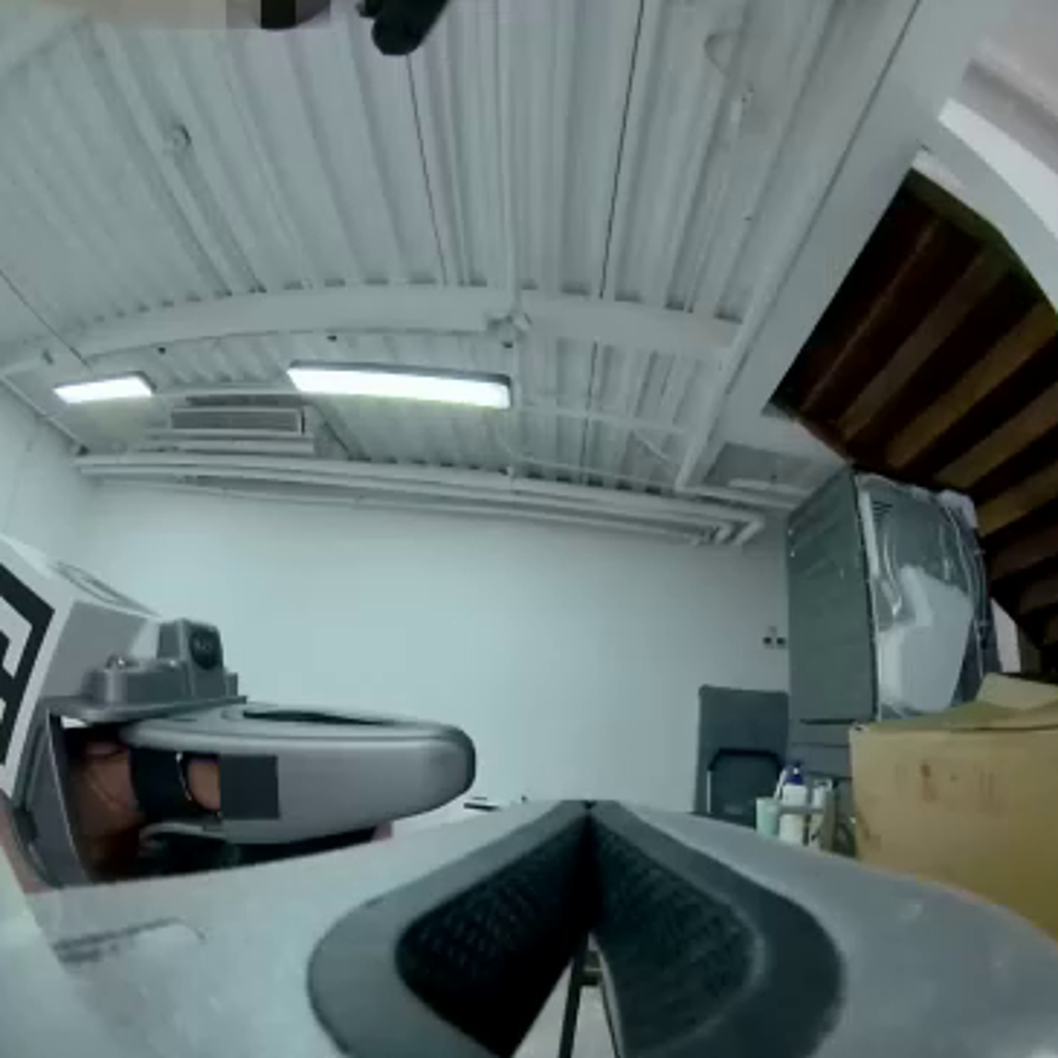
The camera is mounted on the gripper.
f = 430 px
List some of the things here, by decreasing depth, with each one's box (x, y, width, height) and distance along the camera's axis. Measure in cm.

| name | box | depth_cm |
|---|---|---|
| black chair | [693, 687, 95, 142] | 277.1 |
| ceiling light | [290, 365, 220, 44] | 194.9 |
| white bottle | [777, 762, 32, 82] | 88.1 |

